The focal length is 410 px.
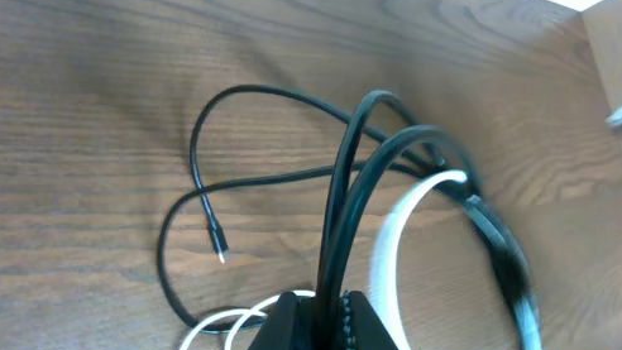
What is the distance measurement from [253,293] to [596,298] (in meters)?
0.528

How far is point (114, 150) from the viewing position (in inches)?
11.20

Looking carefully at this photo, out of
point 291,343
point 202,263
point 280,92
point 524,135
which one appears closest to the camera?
point 291,343

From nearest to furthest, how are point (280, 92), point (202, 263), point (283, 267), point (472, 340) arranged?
1. point (202, 263)
2. point (283, 267)
3. point (280, 92)
4. point (472, 340)

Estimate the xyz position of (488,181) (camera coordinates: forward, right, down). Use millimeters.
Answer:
(500, 220, 8)

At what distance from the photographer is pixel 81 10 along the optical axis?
29.3 cm

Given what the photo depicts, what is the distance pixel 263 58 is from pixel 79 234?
20.3cm

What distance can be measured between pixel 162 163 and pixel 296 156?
0.113m

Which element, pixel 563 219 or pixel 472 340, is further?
pixel 563 219

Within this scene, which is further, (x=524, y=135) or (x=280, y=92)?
(x=524, y=135)

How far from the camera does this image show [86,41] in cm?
29.1

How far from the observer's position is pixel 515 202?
519mm

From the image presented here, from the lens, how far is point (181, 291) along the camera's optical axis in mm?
287

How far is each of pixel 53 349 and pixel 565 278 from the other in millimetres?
581

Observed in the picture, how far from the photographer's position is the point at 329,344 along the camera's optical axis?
8.3cm

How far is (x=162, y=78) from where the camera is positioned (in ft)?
1.029

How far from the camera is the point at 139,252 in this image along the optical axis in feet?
0.914

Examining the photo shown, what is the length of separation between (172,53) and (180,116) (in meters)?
0.052

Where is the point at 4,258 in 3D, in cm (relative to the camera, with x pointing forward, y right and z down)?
(24.1, -17.6, 4.8)

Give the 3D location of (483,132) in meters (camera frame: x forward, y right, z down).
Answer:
(0.517, 0.221, -0.055)

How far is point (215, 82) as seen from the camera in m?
0.336

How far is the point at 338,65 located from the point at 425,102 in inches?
4.83
